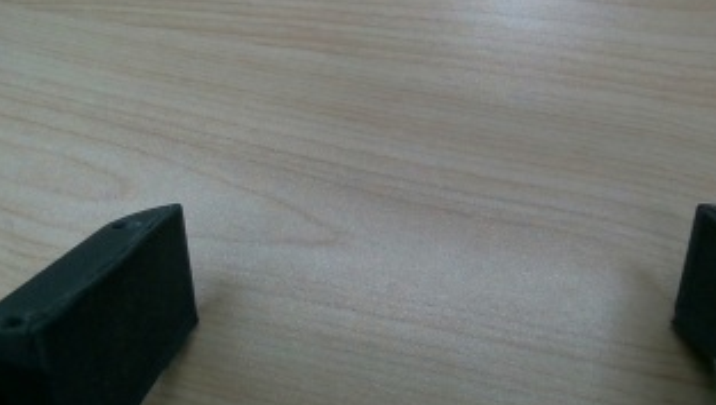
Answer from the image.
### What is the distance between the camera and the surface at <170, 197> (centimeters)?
The surface at <170, 197> appears at a camera distance of 11.3 centimeters.

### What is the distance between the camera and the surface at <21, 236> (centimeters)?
The surface at <21, 236> appears at a camera distance of 11.2 centimeters.

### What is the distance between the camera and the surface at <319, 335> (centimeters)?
The surface at <319, 335> appears at a camera distance of 9.7 centimeters.

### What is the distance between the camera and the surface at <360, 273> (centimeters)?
The surface at <360, 273> appears at a camera distance of 10.2 centimeters.

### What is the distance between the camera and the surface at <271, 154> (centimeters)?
The surface at <271, 154> appears at a camera distance of 11.7 centimeters.

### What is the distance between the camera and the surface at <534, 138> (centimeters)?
The surface at <534, 138> appears at a camera distance of 11.4 centimeters.

